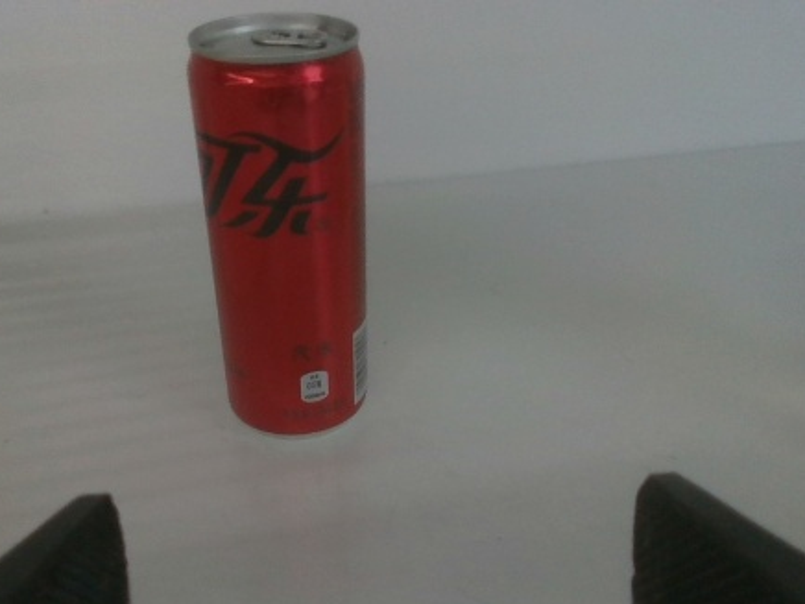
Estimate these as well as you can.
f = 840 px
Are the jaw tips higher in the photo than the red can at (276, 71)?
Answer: no
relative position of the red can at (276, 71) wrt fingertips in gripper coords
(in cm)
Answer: 2.7 to the left, 5.6 up, 15.3 forward
